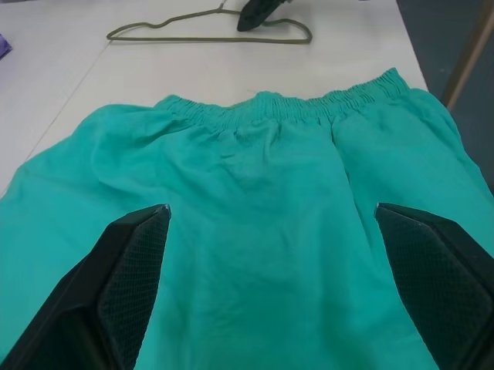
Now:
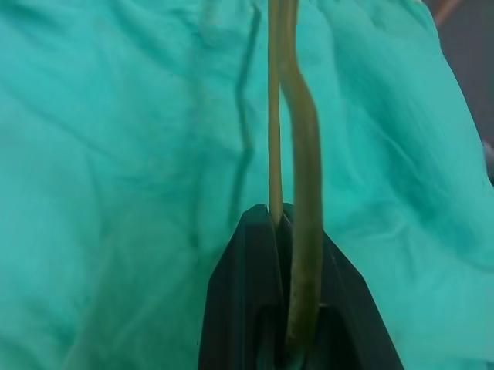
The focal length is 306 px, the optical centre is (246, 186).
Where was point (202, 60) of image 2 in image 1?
[246, 201]
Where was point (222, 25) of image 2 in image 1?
[256, 170]
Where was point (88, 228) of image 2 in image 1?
[183, 358]
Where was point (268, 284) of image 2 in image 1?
on the gripper
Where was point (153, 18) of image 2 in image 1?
[206, 175]
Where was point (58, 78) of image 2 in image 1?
hidden
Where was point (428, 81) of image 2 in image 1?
[435, 182]
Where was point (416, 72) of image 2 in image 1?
[422, 176]
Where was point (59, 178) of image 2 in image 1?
[159, 320]
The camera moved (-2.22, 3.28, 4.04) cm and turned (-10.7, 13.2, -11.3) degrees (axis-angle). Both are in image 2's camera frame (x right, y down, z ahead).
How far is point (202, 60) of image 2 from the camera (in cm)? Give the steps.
In image 1: (246, 201)
Lens distortion: small
Without the rotation = (246, 201) rotated by (10.7, -13.2, 11.3) degrees = (177, 136)
Parallax in y = 136 - 60 = 76 px
Pixels from centre = 136 - 186 = -50 px
Depth = (focal length · move down - pixels from centre · move ahead) / parallax = (306 · 3.28 - (-50) · 4.04) / 76 = (1003.68 - (-202)) / 76 = 1205.68 / 76 = 15.9 cm
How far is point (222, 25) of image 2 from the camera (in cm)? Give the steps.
In image 1: (256, 170)
Lens distortion: small
Without the rotation = (256, 170) rotated by (10.7, -13.2, 11.3) degrees = (193, 106)
Parallax in y = 106 - 25 = 81 px
Pixels from centre = 106 - 186 = -80 px
Depth = (focal length · move down - pixels from centre · move ahead) / parallax = (306 · 3.28 - (-80) · 4.04) / 81 = (1003.68 - (-323.2)) / 81 = 1326.88 / 81 = 16.4 cm
